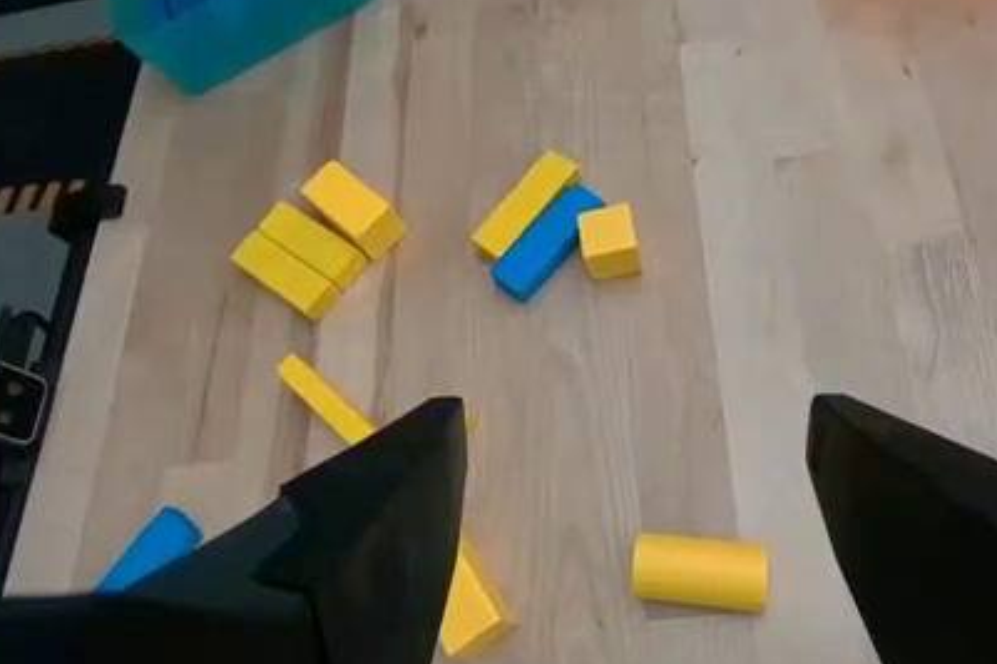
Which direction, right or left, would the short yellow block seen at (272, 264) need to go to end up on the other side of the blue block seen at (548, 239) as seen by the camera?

Right.

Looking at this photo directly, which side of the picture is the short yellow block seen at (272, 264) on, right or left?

Left.

